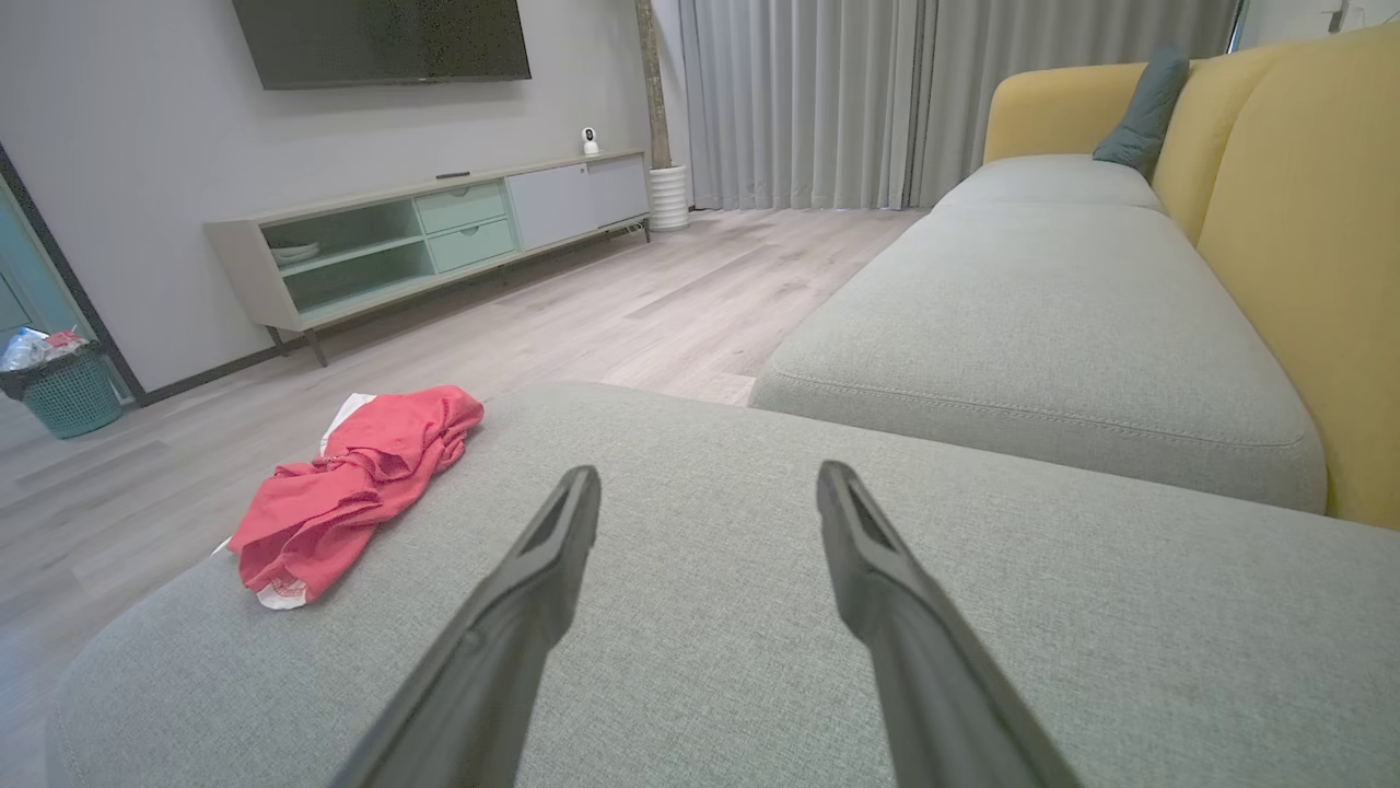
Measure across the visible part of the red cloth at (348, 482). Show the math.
Physical size ≈ 23.2 cm
Edges: (245, 586), (445, 386)
Size in the image = √((445 − 245)² + (586 − 386)²) = 283 px
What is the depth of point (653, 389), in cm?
144.9
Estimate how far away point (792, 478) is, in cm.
38.8
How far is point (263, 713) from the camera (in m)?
0.277
